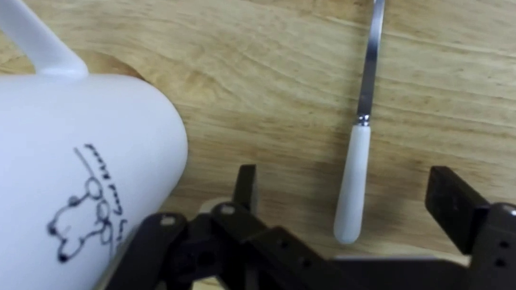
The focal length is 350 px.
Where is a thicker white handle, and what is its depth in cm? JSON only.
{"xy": [350, 204], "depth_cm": 16.7}
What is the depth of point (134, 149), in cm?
11.6
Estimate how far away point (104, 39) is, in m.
0.17
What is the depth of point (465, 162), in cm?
16.7
